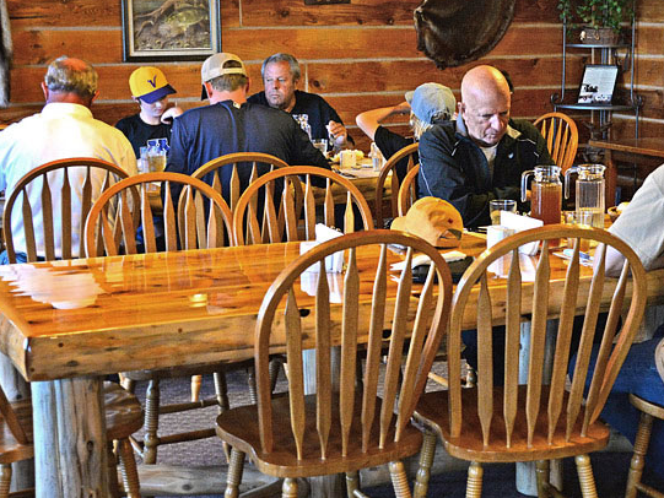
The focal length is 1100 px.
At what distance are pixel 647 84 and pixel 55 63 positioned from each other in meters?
3.99

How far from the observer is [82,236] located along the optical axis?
3832mm

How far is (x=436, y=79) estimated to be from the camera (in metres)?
6.81

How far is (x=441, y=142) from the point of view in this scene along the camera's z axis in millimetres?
3743

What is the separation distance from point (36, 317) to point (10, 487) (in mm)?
572

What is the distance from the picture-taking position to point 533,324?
242 centimetres

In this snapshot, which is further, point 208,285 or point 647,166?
point 647,166

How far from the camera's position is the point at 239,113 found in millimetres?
4273

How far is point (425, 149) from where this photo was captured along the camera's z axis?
3.75 m

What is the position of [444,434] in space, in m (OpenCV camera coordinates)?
(0.27, 0.43, 2.60)

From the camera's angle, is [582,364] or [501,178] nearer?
[582,364]

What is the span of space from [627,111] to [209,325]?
16.8ft

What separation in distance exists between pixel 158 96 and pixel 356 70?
5.28ft

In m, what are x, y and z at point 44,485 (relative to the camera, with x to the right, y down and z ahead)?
(-0.62, 0.51, 2.47)

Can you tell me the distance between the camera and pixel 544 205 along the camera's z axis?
3205 mm

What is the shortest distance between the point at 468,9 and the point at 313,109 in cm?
152

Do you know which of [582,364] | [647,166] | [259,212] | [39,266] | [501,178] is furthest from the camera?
[647,166]

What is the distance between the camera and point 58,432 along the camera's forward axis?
2429 mm

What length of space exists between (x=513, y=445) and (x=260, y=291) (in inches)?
27.5

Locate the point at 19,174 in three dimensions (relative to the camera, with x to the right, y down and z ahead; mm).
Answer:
(-1116, -268, 4015)

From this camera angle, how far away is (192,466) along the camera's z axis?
3115 mm

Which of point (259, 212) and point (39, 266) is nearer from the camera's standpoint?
point (39, 266)

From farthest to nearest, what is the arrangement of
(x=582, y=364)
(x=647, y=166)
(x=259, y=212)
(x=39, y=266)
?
(x=647, y=166), (x=259, y=212), (x=39, y=266), (x=582, y=364)
